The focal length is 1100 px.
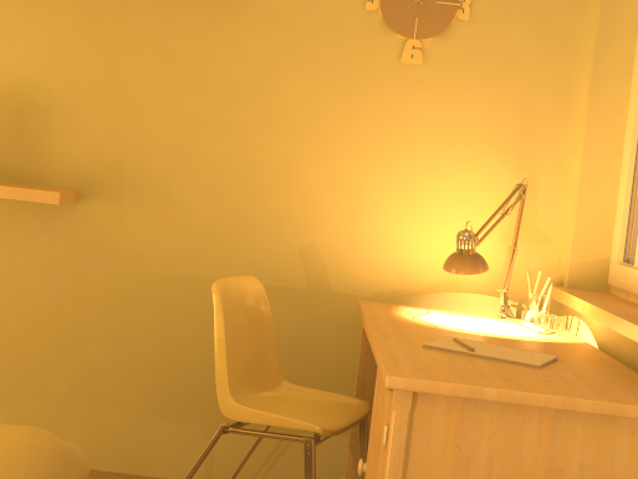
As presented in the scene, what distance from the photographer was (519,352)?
114 inches

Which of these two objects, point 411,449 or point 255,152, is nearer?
point 411,449

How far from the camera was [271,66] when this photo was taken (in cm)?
383

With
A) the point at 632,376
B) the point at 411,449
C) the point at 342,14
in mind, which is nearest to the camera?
the point at 411,449

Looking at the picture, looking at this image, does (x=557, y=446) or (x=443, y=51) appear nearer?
(x=557, y=446)

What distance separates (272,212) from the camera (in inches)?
152

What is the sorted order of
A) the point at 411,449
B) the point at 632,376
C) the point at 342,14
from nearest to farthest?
the point at 411,449 < the point at 632,376 < the point at 342,14

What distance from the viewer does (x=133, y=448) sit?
3908mm

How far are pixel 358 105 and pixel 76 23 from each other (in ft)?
3.39

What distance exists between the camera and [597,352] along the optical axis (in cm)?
316

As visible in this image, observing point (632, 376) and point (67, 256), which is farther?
point (67, 256)

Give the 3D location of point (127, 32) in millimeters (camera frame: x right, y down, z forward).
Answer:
(-673, -725, 3817)

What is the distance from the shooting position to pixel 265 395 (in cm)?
348

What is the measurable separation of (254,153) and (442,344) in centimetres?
123

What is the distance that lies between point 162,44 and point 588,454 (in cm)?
212

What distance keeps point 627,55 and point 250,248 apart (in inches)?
57.0

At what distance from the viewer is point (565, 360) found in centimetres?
294

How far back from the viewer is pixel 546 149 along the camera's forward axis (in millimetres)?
3857

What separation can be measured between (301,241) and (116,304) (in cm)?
69

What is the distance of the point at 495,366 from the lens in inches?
106

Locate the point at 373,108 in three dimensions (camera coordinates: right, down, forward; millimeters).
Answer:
(190, -456, 3843)

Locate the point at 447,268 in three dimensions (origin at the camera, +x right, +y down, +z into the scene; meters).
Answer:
(0.39, 0.09, 3.42)

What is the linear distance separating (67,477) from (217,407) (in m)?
1.20
